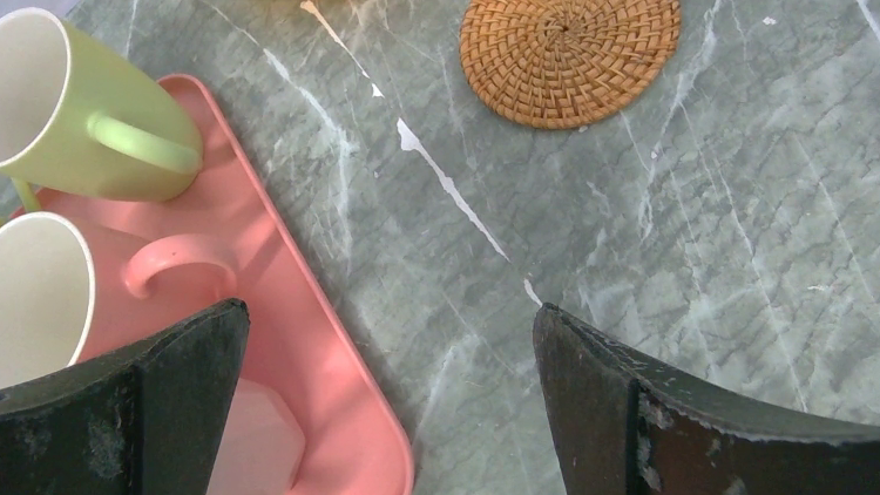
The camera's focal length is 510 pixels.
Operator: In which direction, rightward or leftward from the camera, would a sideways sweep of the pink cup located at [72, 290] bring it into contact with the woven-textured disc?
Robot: Rightward
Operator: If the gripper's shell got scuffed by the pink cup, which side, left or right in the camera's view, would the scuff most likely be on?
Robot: Left
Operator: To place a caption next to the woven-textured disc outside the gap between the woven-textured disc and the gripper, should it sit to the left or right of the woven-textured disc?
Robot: Right
